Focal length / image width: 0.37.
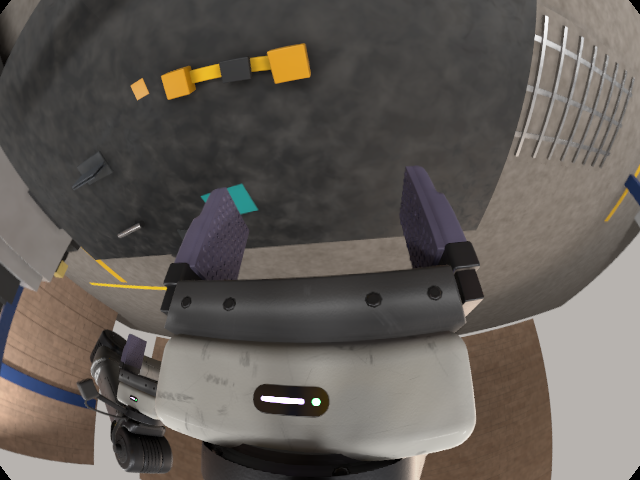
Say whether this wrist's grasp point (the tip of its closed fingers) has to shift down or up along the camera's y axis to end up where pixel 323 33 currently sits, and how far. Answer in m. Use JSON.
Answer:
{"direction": "up", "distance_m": 0.229}

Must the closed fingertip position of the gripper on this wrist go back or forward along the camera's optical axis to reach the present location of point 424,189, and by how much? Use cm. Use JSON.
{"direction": "back", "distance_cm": 3.4}

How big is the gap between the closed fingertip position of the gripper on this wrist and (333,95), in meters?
0.230

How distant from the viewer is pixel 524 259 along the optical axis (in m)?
2.239

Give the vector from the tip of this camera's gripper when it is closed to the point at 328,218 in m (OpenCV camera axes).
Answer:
(0.019, -0.021, 0.344)

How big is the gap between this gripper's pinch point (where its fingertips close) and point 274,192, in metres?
0.309

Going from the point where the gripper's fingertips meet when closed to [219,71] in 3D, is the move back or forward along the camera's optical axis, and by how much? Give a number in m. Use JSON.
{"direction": "forward", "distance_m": 0.106}

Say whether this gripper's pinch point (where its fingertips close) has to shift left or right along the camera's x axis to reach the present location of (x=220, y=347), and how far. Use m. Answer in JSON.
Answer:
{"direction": "left", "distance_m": 0.027}

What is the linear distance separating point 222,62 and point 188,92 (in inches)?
2.56

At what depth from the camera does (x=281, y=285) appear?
6.9cm

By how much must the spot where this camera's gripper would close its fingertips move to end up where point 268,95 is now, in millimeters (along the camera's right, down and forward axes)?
(-69, -177, 148)

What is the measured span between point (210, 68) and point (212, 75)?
0.011 meters

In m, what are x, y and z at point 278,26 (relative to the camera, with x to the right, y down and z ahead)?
(-0.050, -0.259, 0.200)

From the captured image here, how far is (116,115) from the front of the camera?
10.28 inches

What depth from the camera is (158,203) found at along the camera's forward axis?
0.435 meters

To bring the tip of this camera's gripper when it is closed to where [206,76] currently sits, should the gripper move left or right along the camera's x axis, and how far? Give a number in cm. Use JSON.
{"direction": "left", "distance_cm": 15.1}

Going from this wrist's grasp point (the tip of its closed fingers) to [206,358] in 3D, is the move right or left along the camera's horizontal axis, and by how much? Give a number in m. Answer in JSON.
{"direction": "left", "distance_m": 0.031}

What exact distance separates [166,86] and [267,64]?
14.6cm

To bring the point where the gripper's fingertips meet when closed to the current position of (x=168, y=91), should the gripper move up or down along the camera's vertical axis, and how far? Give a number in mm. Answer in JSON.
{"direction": "up", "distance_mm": 185}

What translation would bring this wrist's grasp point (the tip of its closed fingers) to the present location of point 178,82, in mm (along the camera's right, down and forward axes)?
(-189, -190, 98)
